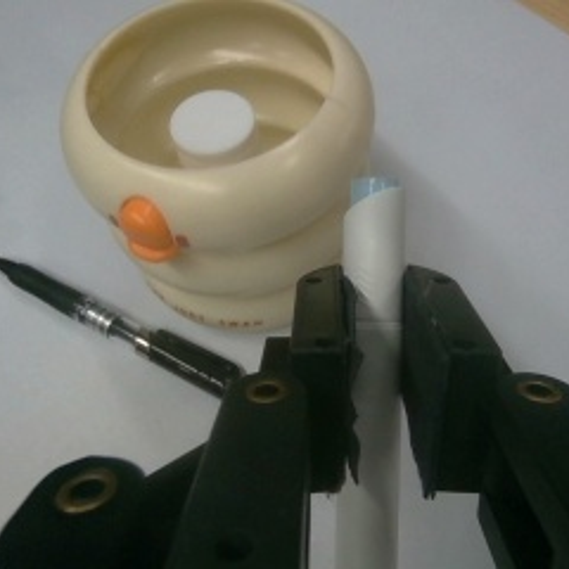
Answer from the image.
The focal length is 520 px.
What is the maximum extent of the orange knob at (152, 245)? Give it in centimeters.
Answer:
I'd guess 1.9 cm.
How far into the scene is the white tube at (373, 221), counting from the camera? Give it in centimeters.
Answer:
Close to 9.4 cm.
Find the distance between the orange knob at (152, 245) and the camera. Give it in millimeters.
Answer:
Roughly 150 mm.
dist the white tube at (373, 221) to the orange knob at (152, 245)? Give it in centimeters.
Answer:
approx 8.1 cm
